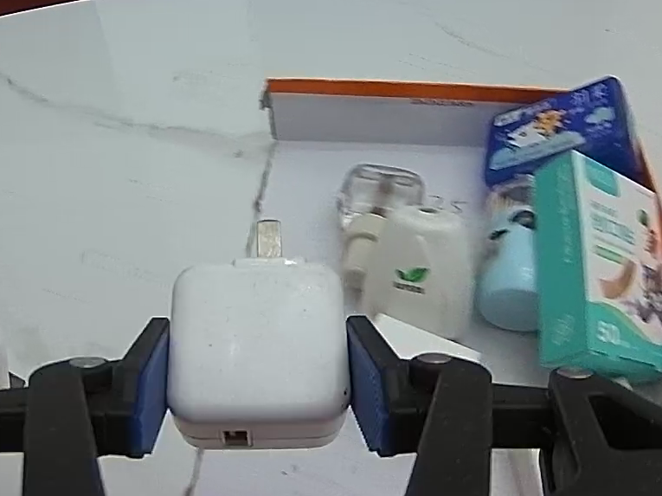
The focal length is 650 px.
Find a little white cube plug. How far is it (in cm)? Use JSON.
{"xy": [257, 331], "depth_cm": 12.6}
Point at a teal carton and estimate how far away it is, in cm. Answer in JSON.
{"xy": [603, 299], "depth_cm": 24.5}
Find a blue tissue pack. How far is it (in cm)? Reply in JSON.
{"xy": [588, 120], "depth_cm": 31.7}
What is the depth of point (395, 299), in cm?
28.8
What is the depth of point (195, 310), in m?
0.13
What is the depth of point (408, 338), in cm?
26.9
